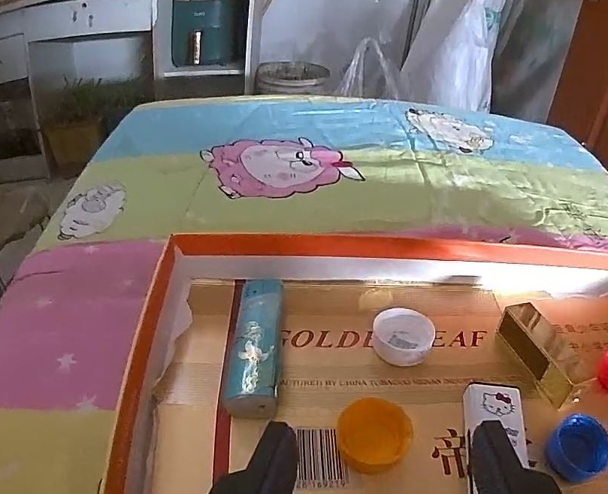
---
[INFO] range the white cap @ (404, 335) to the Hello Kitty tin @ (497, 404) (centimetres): 6
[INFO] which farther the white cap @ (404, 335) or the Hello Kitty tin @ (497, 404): white cap
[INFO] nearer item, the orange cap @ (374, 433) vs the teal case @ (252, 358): orange cap
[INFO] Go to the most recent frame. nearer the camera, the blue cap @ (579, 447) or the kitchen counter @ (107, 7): blue cap
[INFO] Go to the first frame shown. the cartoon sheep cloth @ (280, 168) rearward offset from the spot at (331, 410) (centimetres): 18
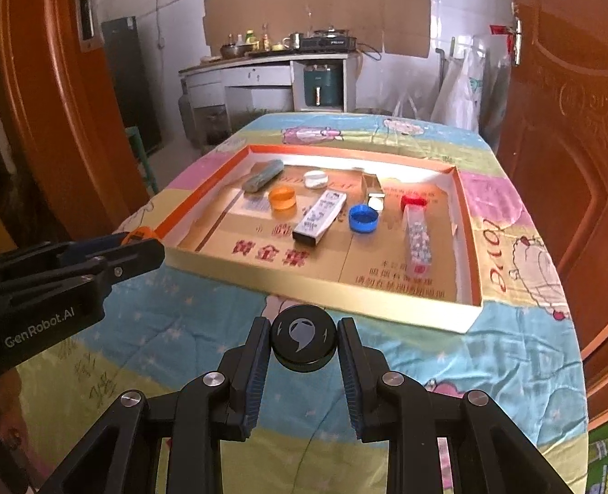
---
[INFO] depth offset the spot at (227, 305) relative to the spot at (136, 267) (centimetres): 9
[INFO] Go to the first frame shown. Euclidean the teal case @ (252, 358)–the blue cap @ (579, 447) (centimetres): 15
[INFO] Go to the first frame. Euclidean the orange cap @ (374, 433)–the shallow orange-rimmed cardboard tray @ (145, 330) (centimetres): 11
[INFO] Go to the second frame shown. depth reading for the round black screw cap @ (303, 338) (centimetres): 12
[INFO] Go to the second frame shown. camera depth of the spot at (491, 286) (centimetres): 21
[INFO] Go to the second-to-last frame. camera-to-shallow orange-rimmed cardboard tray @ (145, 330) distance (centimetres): 19
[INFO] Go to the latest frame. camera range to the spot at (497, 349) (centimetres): 17
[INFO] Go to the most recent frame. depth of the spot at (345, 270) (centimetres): 24
